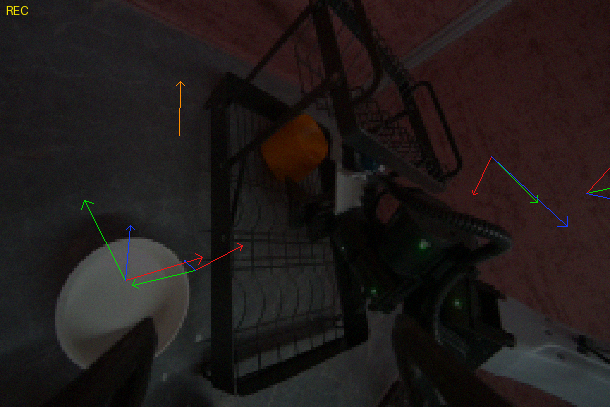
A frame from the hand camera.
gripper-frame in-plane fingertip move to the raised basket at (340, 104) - 6 cm right, 6 cm up.
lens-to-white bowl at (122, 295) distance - 26 cm.
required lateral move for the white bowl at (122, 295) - Left.
